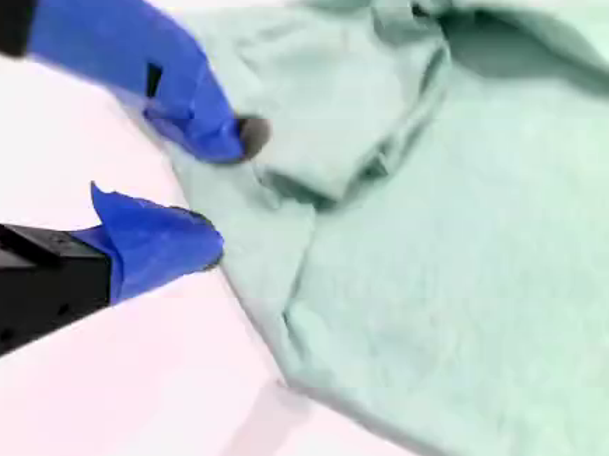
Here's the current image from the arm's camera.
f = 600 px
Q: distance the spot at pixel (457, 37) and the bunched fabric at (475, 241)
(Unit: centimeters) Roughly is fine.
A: 14 cm
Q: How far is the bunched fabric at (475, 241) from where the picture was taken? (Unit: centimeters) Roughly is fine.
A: 20 cm
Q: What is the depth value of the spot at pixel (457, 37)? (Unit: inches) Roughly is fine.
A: 12 in
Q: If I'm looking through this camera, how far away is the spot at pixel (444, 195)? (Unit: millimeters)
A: 224 mm
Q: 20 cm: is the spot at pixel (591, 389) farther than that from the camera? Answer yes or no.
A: No
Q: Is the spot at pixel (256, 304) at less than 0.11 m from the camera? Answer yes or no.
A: No
